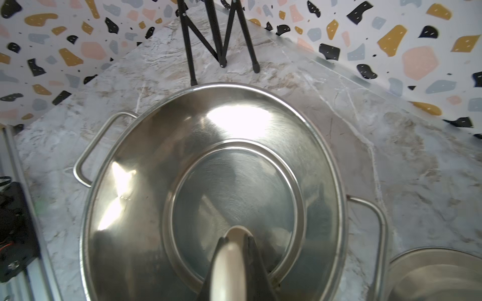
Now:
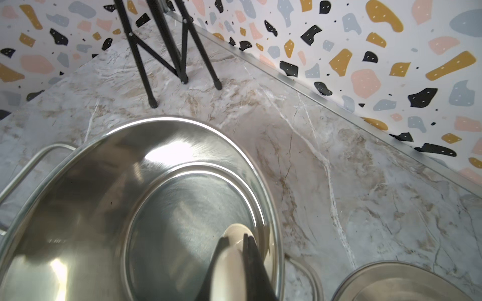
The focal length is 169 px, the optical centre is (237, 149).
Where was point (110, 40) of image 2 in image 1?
[152, 28]
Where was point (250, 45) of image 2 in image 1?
[288, 29]
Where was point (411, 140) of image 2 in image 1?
[470, 126]
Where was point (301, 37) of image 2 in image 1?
[347, 16]
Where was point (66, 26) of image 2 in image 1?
[118, 15]
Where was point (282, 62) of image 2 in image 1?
[322, 45]
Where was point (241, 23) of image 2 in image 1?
[281, 6]
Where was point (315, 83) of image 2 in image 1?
[358, 66]
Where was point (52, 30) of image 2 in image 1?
[107, 19]
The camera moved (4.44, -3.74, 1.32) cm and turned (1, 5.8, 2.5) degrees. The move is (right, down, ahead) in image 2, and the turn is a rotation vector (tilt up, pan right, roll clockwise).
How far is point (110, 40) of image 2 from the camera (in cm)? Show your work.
Match in image 1: (152, 28)
Lens distortion: small, but non-square pixels can throw off triangulation
Depth ≈ 56.9 cm
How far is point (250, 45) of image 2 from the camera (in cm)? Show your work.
Match in image 1: (288, 29)
Lens distortion: small, but non-square pixels can throw off triangulation
Depth ≈ 48.2 cm
